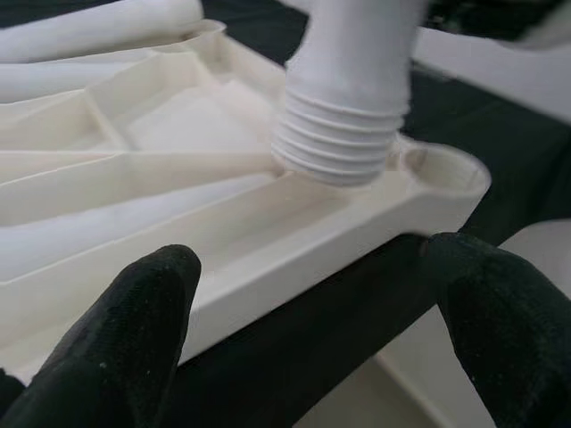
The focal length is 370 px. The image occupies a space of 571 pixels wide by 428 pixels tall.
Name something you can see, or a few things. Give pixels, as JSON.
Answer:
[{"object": "coarse moulded screw thread", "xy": [339, 144]}, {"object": "round socket", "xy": [443, 170]}]

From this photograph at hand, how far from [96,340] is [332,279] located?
152mm

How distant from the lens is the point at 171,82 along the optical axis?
29.9cm

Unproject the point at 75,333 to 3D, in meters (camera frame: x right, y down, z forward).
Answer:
(-0.037, 0.021, 0.062)

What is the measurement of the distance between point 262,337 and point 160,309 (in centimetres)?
11.2

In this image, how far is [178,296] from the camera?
83 mm

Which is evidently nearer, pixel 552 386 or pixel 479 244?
pixel 552 386

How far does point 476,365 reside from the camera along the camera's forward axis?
77 mm

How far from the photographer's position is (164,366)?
2.91 inches

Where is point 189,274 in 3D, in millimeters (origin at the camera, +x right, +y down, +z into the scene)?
(-25, 16, 93)

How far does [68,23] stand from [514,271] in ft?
1.124

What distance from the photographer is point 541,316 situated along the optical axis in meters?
0.064

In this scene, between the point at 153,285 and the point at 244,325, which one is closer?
the point at 153,285

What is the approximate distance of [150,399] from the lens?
6.7 centimetres

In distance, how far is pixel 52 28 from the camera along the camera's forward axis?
0.917 feet

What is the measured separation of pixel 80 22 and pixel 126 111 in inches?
3.35

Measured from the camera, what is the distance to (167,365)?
0.248 ft
